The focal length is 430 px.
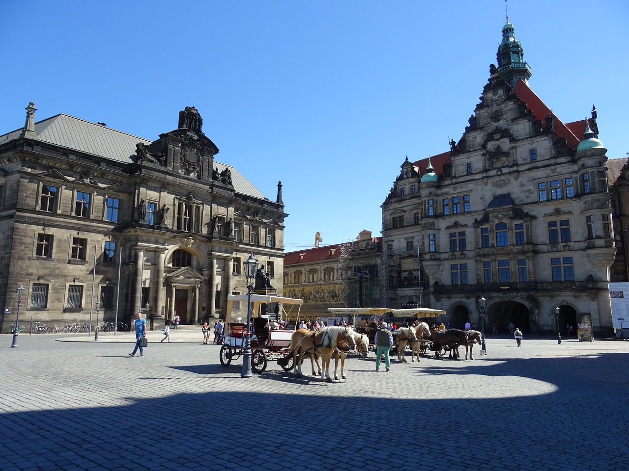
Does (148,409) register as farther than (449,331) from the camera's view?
No

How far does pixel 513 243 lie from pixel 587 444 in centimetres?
4470

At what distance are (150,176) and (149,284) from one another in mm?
10856

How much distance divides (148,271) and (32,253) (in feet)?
32.5

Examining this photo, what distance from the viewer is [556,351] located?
89.6 feet

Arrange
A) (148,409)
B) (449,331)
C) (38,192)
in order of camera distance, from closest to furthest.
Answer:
(148,409) < (449,331) < (38,192)

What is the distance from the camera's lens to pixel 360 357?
22.9 meters

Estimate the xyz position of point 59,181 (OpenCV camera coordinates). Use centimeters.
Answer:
(-2236, -477, 3738)

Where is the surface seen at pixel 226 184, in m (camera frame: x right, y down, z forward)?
(-10.75, -6.26, 51.88)

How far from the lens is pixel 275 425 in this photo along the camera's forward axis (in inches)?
316

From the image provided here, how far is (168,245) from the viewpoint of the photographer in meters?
44.1

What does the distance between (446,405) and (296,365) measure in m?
6.49

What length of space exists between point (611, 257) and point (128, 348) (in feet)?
145

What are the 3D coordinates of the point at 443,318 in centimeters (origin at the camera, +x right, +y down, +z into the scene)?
(1599, 1029, 5259)

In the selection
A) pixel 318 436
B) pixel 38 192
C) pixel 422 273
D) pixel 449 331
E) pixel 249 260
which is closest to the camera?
pixel 318 436

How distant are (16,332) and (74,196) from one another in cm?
1900

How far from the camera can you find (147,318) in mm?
40781

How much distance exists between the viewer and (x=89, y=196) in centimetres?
3969

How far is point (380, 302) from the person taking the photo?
199ft

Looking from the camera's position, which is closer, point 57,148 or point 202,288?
point 57,148

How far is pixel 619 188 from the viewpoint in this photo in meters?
53.5

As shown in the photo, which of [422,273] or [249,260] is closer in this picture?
[249,260]

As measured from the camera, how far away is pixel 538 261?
4700 cm
